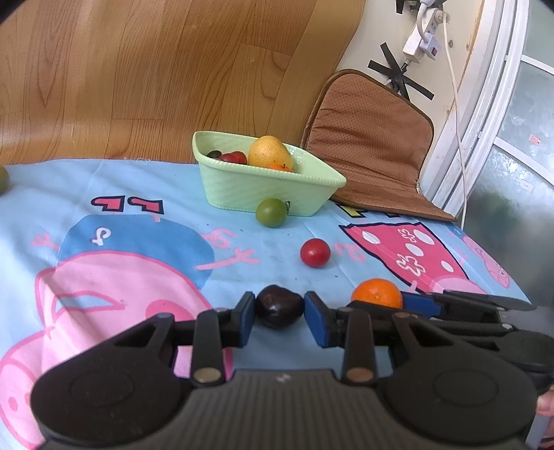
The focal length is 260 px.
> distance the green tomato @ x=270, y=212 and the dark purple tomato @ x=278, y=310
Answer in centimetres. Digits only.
12.3
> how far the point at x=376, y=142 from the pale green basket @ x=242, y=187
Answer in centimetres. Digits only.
37.7
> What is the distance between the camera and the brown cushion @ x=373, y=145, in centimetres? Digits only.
49.8
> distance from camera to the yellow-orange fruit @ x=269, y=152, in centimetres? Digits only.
32.7
